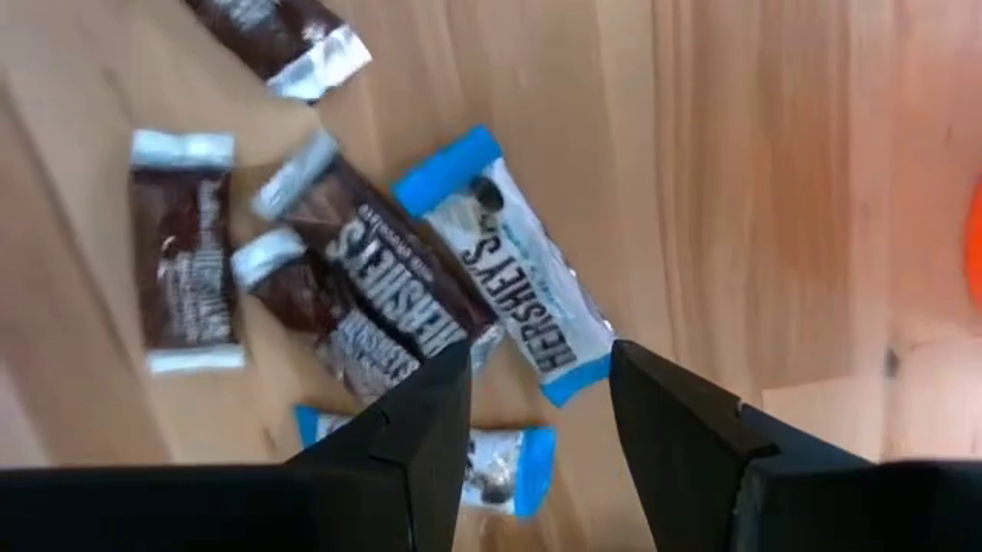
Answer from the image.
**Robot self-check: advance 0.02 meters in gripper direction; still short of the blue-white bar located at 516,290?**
yes

